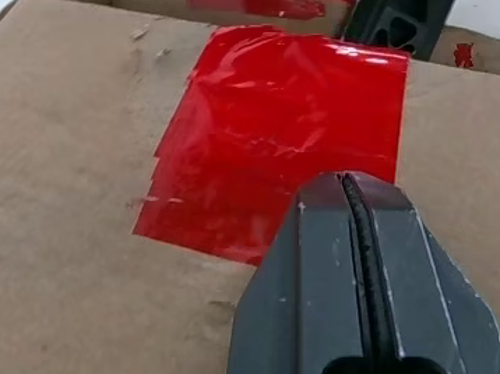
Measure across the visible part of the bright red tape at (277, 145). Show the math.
Actual span ~ 4.8 cm
Edge pixels: (174, 118), (394, 177)
Span in pixels = sqrt((394 - 174)**2 + (177 - 118)**2) = 228 px
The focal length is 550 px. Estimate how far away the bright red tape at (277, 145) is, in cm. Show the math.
Distance from the camera = focal length * actual span / span in pixels = 550 * 4.8 / 228 = 11.6 cm
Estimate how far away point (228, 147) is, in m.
0.111
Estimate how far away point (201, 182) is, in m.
0.106
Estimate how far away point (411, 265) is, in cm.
6.6
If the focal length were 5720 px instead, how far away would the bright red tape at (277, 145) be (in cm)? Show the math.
Distance from the camera = focal length * actual span / span in pixels = 5720 * 4.8 / 228 = 120.4 cm
